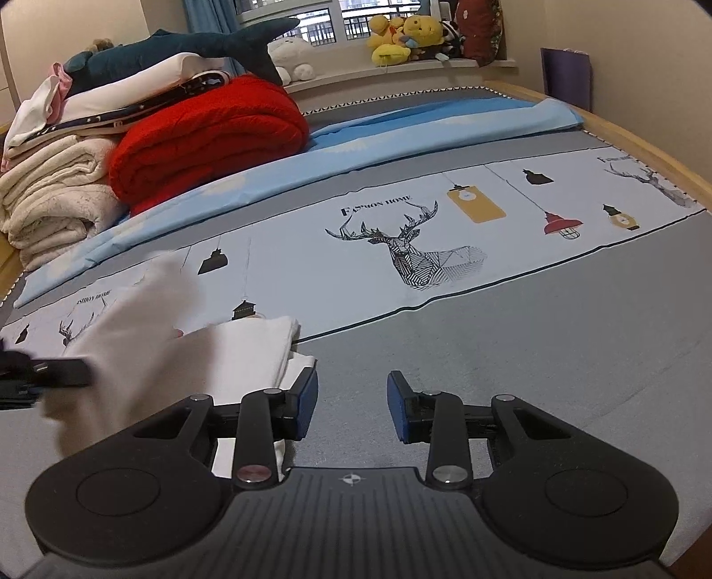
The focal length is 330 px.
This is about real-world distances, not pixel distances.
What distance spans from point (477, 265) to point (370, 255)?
147mm

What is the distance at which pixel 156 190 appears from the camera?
0.792 meters

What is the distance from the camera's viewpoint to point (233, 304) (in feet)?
1.457

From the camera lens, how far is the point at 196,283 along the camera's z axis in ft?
1.654

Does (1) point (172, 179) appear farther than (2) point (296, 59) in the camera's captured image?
No

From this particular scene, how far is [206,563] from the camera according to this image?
3.4cm

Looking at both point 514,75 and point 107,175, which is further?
point 514,75

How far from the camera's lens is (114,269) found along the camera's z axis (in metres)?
0.623

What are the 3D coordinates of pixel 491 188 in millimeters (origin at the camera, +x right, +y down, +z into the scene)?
(249, -199, 537)

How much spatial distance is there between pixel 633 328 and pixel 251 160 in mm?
887

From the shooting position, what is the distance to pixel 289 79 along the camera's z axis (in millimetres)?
1105

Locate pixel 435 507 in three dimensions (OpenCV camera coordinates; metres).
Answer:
(0.014, 0.036, 0.049)

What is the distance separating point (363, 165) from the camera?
0.686 meters

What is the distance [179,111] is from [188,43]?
0.284 meters

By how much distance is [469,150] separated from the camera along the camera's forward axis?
0.679 metres

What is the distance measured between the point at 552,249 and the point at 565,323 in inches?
5.34

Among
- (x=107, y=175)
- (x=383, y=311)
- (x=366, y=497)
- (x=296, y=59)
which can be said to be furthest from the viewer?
(x=296, y=59)

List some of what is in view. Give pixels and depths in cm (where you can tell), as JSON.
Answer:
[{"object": "blue sheet", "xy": [356, 132]}, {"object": "grey sheet", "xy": [534, 357], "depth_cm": 29.2}, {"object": "red blanket", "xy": [208, 132], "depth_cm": 71.2}]
